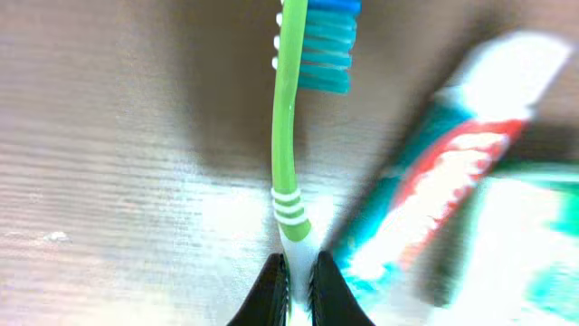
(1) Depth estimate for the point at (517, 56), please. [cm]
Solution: 8.8 centimeters
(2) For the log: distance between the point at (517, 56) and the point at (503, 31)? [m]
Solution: 0.020 meters
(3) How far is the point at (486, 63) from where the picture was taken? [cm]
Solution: 9.1 centimeters
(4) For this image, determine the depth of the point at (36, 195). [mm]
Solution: 117 millimeters
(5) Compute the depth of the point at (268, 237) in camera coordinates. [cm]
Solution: 13.0 centimeters
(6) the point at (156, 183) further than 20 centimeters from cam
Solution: no
